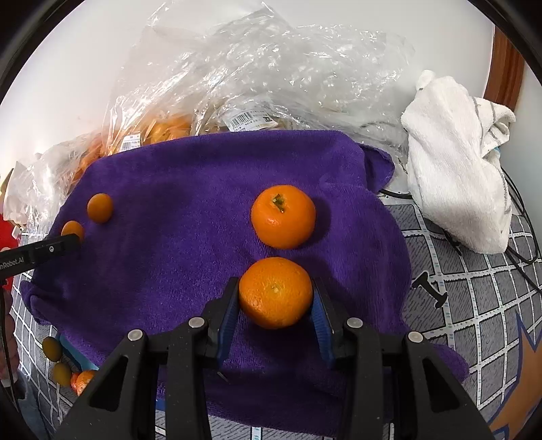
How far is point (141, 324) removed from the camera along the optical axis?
0.388ft

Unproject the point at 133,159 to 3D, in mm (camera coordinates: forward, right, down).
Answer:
(194, -166, -84)

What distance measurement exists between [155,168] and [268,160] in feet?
0.424

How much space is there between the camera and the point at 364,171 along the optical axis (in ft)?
0.473

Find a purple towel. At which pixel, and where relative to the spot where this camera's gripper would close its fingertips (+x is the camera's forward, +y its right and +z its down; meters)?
(176, 210), offset (0.044, -0.090, -0.055)

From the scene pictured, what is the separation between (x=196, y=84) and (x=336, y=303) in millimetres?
301

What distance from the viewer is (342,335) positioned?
0.230 ft

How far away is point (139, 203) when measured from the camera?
0.604ft

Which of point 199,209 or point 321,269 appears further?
point 199,209

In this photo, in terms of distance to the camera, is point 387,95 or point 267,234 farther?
point 387,95

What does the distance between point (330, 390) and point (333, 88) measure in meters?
0.296

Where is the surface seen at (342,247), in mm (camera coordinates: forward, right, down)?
(127, 42, 11)

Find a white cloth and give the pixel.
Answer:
(457,162)

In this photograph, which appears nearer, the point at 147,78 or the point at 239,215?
the point at 239,215

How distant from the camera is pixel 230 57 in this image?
198 millimetres

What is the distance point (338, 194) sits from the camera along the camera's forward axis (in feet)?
0.451

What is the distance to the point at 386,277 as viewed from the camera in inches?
3.77

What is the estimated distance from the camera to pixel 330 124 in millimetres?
202

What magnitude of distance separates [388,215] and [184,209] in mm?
161

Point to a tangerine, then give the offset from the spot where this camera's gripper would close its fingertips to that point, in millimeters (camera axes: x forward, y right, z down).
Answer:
(275, 293), offset (-31, -1, -6)
